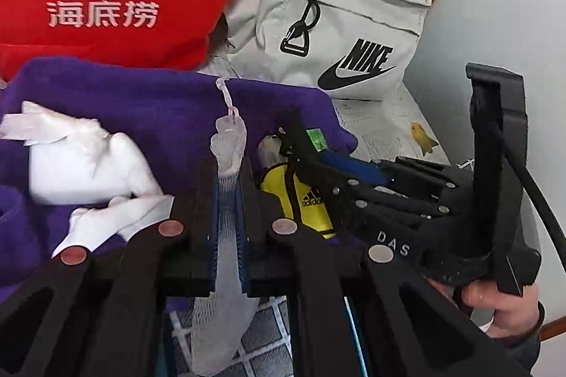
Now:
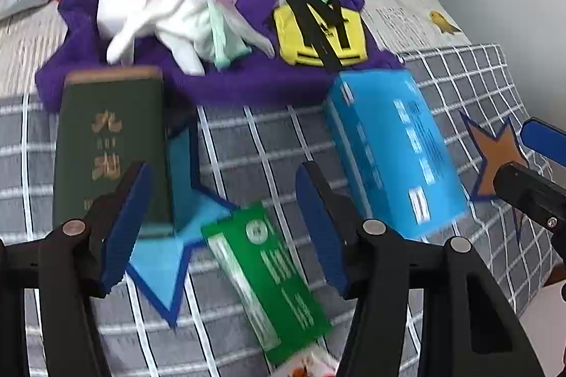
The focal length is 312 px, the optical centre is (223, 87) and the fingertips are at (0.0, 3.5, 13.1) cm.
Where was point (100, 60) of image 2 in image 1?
[41, 247]
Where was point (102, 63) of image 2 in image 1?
[43, 254]
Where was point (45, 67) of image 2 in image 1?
out of view
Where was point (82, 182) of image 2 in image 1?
out of view
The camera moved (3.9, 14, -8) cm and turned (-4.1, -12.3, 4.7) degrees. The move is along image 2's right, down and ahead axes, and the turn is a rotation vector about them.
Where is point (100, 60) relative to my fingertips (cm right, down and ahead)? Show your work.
In image 1: (41, 247)
Lens distortion: too large to triangulate
Depth by eye ~ 29.0 cm
Right of the camera ~ -12.2 cm
Down from the camera ~ -2.7 cm
From the fingertips = (right, down, depth) - fingertips = (-12.2, -2.7, 29.0) - (0.0, 3.5, 13.1) = (-12.2, -6.2, 15.9) cm
Between the fingers? no
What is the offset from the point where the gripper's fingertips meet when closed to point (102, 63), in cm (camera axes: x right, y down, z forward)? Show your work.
In image 1: (43, 254)
Lens distortion: too large to triangulate
Depth by eye ~ 29.0 cm
Right of the camera ~ -12.0 cm
Down from the camera ~ -2.4 cm
From the fingertips = (right, down, depth) - fingertips = (-12.0, -2.4, 29.0) - (0.0, 3.5, 13.1) = (-12.0, -5.9, 15.9) cm
Between the fingers? no
